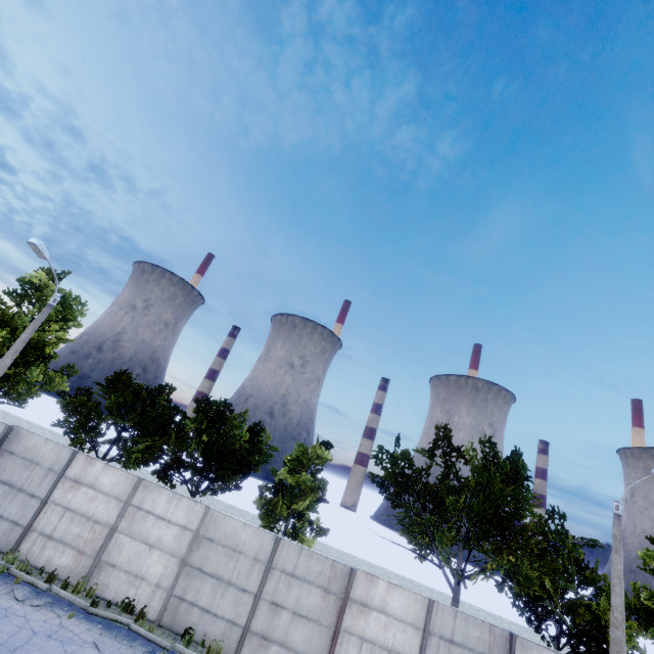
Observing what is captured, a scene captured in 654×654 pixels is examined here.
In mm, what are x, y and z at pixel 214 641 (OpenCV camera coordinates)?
(-3758, 10458, 10883)

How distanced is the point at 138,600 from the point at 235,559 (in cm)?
341

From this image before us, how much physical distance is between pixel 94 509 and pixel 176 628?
5078mm

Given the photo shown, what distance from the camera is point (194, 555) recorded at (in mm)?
11727

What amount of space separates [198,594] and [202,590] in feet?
0.57

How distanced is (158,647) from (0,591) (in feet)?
16.4

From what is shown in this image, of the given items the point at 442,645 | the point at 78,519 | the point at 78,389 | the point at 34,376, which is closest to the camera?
the point at 442,645

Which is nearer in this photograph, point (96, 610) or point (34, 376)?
point (96, 610)

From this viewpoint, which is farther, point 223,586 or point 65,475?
point 65,475

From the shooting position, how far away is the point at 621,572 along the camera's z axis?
431 inches

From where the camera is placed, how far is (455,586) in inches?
594

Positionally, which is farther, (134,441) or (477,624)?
(134,441)

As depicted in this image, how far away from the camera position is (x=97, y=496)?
40.7 ft

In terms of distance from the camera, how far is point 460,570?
47.4 ft

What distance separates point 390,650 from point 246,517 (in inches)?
968

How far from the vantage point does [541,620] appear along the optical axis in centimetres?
1630

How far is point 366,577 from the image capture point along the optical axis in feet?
38.5

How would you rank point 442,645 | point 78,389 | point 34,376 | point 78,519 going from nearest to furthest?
point 442,645, point 78,519, point 78,389, point 34,376

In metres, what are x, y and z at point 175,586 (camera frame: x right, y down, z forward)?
(-5.29, 9.02, 11.39)

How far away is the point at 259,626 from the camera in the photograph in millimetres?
11047

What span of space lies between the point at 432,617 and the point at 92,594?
1167 centimetres

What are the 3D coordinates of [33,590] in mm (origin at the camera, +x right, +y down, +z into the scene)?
(-9237, 8273, 10281)

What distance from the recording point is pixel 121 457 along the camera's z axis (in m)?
17.5
